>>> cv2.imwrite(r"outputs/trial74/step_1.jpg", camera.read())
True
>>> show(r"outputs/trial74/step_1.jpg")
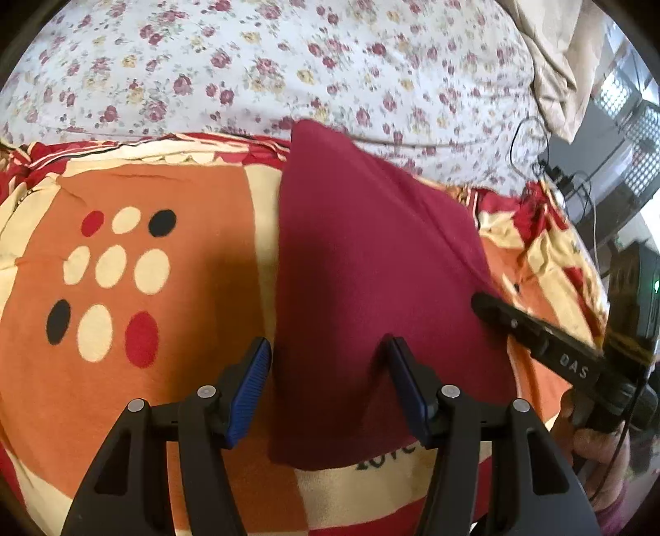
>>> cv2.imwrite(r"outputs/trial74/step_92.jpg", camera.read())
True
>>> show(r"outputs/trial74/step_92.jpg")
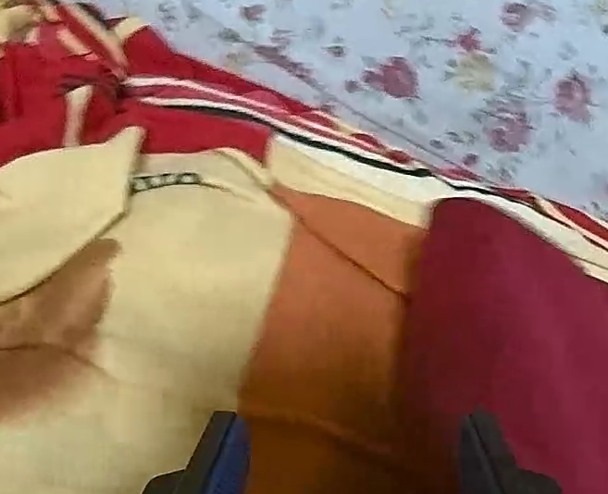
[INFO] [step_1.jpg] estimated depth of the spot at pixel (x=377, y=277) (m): 0.138
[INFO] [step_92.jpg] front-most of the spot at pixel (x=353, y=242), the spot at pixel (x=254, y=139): spot at pixel (x=353, y=242)
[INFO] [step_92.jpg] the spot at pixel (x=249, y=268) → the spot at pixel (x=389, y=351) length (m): 0.067
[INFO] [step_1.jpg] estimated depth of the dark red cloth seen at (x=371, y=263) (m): 0.140
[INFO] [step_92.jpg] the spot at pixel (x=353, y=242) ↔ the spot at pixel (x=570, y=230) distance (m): 0.159
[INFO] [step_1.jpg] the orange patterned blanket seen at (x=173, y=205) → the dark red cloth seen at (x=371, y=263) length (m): 0.178
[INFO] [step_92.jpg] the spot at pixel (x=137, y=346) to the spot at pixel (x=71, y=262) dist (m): 0.050
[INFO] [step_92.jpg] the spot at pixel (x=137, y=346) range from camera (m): 0.183
